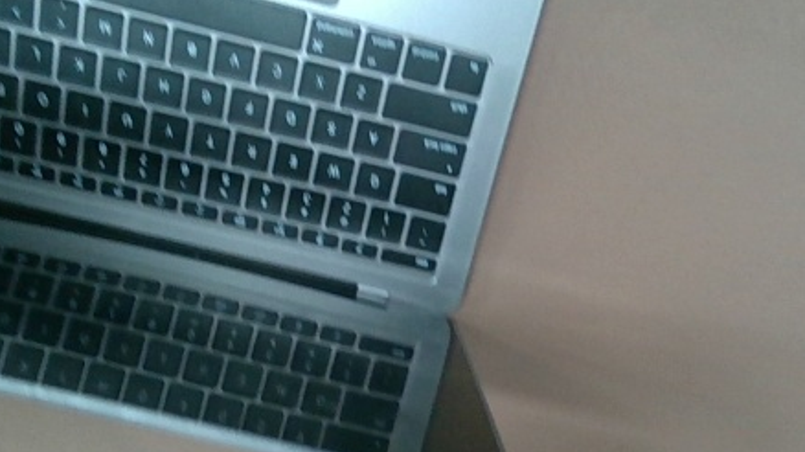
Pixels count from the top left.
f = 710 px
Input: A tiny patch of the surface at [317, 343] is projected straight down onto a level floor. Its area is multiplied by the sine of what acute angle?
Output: approx. 5°
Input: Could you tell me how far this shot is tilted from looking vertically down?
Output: approx. 12°
